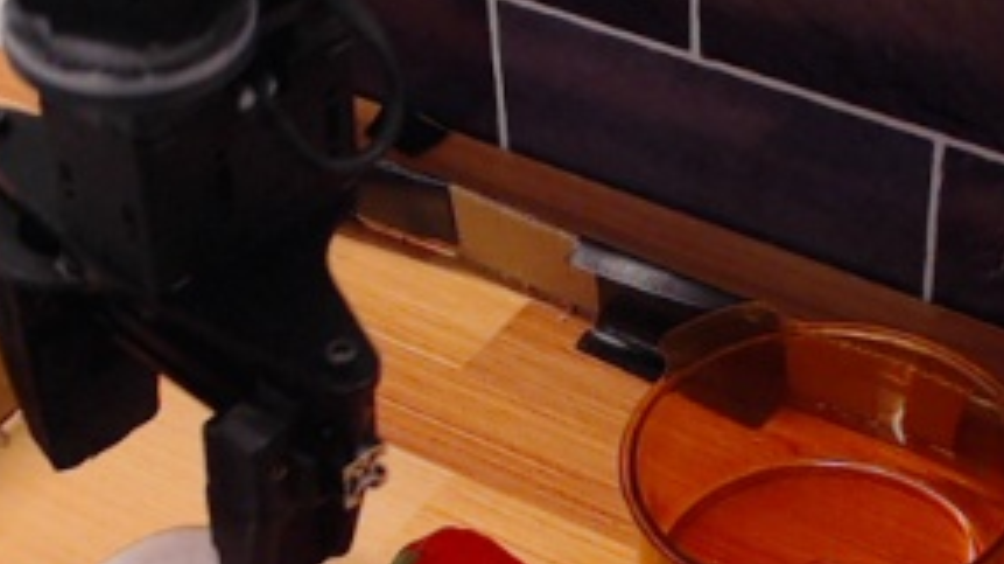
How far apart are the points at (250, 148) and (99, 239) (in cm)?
3.1
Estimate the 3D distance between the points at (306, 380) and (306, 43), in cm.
5.6
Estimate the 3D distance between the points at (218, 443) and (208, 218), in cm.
3.8
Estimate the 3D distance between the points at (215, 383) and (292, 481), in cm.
2.4
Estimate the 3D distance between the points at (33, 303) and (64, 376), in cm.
2.1
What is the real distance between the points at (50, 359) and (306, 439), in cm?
6.9
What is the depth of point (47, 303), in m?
0.391
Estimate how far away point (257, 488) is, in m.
0.367
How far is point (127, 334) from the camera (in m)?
0.389
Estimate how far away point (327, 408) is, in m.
0.367
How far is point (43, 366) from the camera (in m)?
0.403
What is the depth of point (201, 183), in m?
0.350
